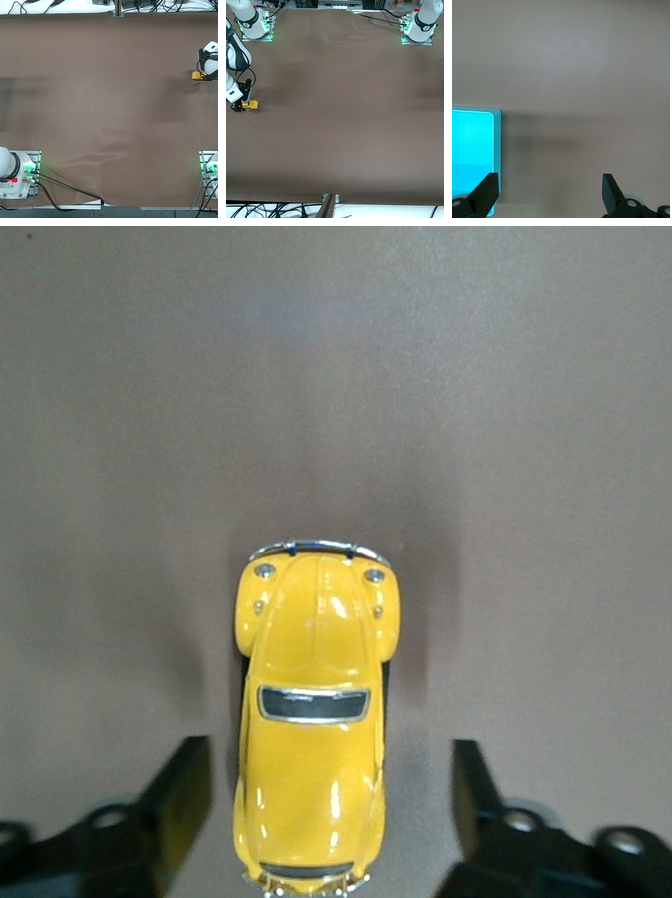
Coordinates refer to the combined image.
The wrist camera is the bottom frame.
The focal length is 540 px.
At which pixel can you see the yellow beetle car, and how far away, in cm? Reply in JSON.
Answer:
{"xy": [314, 716], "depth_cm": 13.9}

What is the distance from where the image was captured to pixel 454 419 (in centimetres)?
16.1

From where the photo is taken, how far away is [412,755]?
175mm

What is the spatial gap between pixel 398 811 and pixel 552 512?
4.33 inches

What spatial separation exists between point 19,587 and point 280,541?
0.078 m

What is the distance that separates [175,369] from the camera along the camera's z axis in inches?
6.19

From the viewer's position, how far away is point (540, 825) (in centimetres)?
10.6

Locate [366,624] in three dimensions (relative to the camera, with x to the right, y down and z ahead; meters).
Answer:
(0.008, 0.017, 0.147)

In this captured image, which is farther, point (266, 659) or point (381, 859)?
point (381, 859)

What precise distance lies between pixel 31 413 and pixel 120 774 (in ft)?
0.365

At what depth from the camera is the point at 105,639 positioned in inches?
6.58

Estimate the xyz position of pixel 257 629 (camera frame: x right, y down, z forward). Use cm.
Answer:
(-2.1, 1.8, 14.7)

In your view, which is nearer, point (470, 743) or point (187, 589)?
point (470, 743)

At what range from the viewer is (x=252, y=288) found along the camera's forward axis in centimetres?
15.5

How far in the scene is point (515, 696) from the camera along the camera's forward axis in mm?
173

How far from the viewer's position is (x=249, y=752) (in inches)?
5.61
